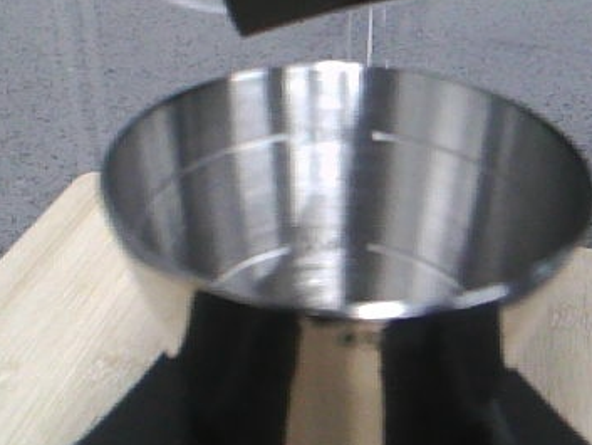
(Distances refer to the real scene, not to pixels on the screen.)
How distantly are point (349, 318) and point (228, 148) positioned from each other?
0.04 metres

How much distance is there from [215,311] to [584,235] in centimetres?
3.4

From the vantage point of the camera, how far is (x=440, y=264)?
106mm

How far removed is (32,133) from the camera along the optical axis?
42.6cm

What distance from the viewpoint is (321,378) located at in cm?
7.0

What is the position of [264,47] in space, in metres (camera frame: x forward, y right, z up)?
(0.515, -0.020, 0.110)

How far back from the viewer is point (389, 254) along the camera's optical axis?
108 millimetres

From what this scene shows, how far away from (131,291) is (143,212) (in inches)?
8.49

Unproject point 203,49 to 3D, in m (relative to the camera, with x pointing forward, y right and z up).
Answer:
(0.512, -0.058, 0.108)

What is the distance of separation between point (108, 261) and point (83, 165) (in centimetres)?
10.2

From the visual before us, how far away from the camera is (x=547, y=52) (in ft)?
1.69

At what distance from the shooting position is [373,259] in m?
0.11

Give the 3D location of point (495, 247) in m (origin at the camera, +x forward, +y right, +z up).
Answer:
(0.098, 0.024, -0.003)

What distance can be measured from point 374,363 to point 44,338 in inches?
9.21

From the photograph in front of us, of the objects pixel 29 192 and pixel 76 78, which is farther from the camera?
pixel 76 78

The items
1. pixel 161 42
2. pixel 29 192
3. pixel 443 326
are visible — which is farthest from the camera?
pixel 161 42

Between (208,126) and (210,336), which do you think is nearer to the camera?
(210,336)

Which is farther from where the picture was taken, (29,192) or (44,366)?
(29,192)

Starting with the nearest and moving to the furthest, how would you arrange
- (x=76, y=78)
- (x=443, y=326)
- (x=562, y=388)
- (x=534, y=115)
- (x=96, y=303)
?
(x=443, y=326)
(x=534, y=115)
(x=562, y=388)
(x=96, y=303)
(x=76, y=78)

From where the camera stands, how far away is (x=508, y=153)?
9.6 cm

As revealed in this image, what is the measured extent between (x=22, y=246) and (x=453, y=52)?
301mm

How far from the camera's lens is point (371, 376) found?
6.9 cm

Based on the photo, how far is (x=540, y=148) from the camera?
0.09 m
